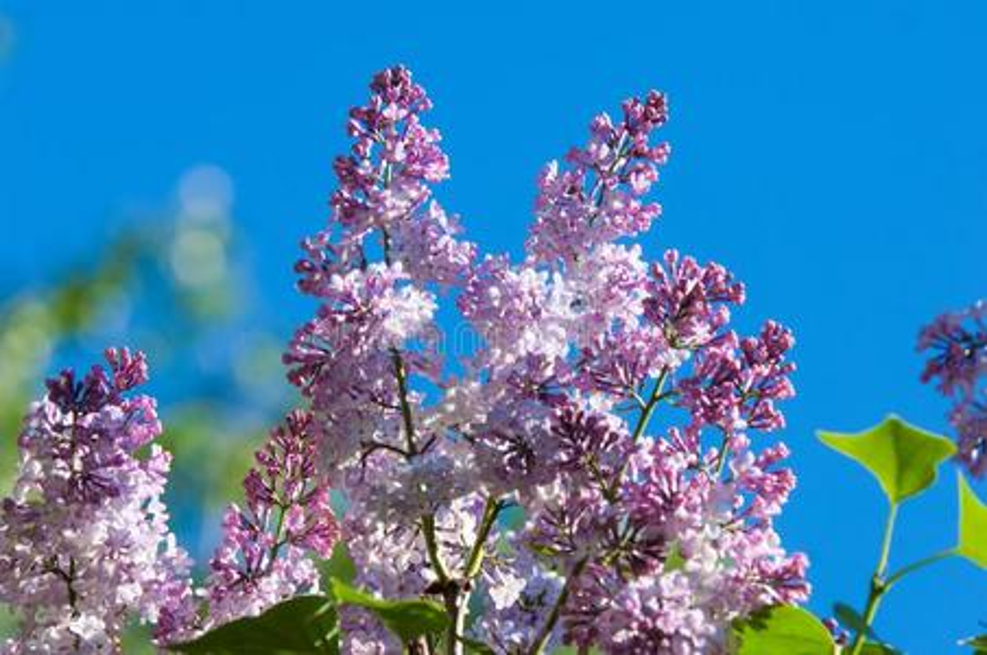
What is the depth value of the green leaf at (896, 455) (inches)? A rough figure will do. 36
